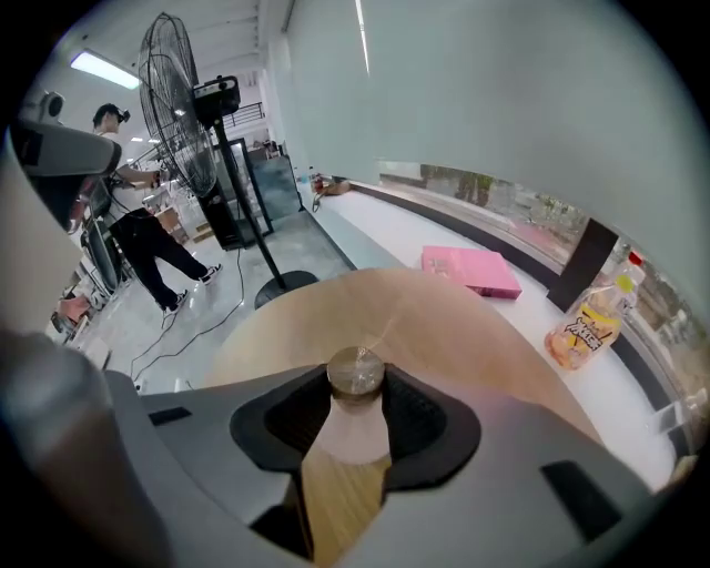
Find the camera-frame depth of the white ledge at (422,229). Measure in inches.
24.5 inches

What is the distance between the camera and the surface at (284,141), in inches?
67.7 inches

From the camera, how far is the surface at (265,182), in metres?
1.853 metres

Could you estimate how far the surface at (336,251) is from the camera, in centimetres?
133.3 centimetres

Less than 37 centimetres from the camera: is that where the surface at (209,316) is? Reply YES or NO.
NO

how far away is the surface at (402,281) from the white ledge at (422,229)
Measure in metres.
0.406 metres

